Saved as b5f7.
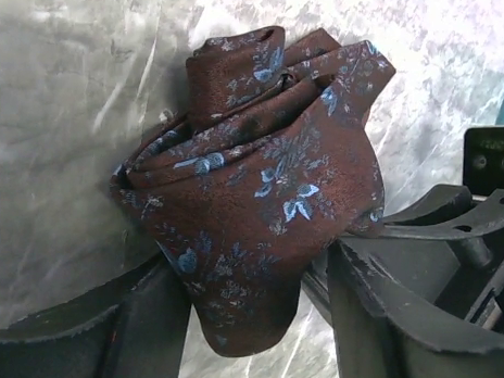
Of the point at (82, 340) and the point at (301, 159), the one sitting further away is the point at (301, 159).
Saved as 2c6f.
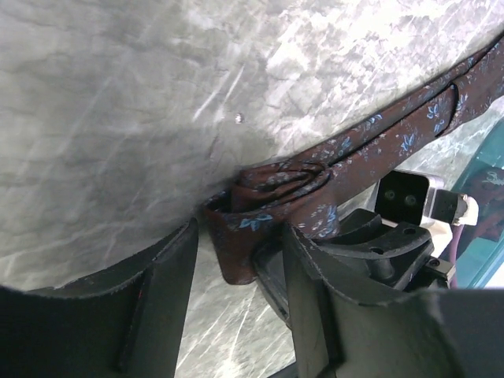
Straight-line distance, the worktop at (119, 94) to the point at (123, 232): 5.7 cm.
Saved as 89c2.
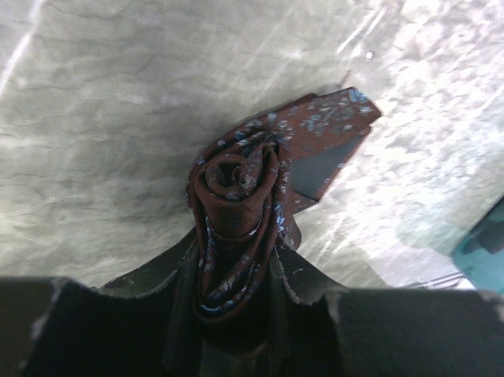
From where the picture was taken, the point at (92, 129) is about 11.5 cm away.
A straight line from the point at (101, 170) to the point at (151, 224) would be 4.2 cm long.
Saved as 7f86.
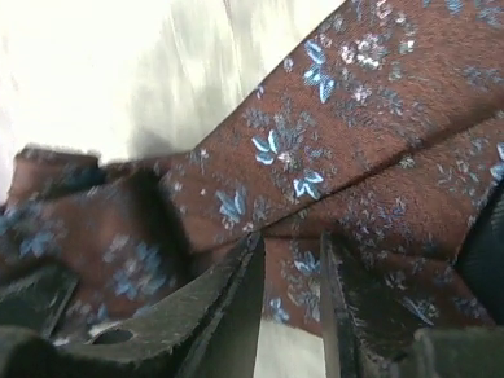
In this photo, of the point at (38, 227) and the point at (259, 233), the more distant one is the point at (38, 227).
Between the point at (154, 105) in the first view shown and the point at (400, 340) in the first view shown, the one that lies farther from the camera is the point at (154, 105) in the first view shown.
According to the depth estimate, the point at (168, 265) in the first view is 11.5 cm from the camera.
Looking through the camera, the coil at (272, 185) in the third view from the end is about 15.6 cm away.
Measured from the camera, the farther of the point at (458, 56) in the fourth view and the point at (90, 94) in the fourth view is the point at (90, 94) in the fourth view.
